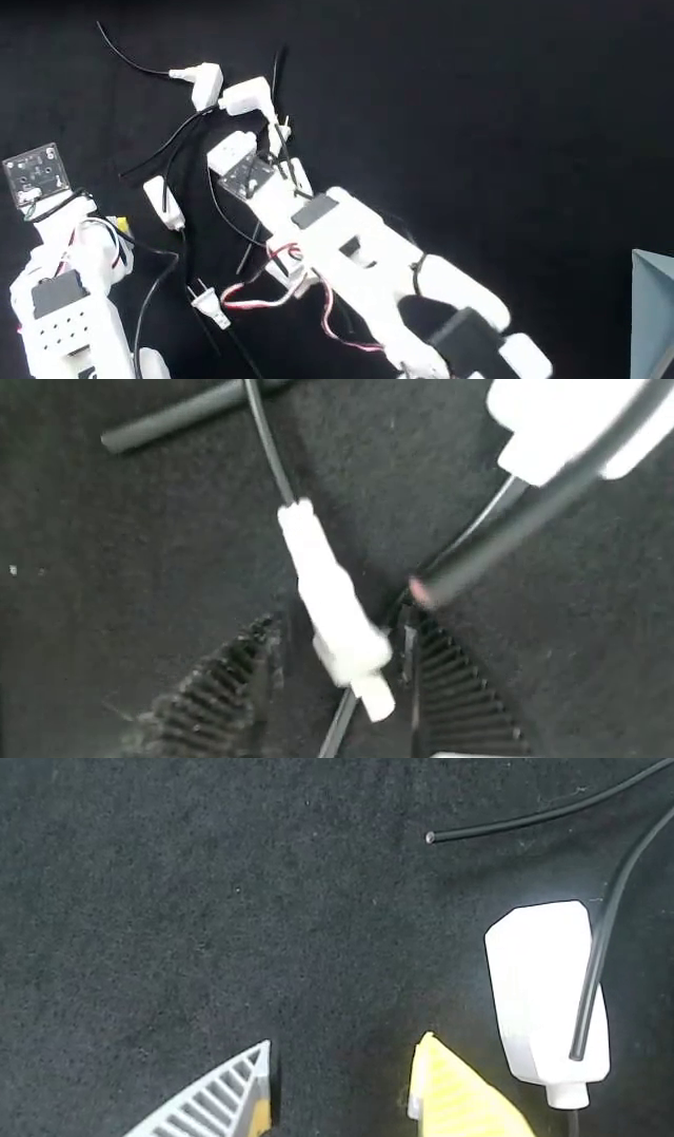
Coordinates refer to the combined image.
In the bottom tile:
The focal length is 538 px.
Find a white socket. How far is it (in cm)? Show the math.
Pixel: (542, 994)
Opposite edges: (533, 905), (566, 1109)
Size in the image = √((566 - 533)² + (1109 - 905)²) = 207 px
Physical size ≈ 5.7 cm
Depth = focal length · physical size / size in the image = 538 · 5.7 / 207 = 14.8 cm
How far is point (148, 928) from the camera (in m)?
0.177
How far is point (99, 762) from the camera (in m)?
0.187
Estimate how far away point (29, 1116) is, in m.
0.168
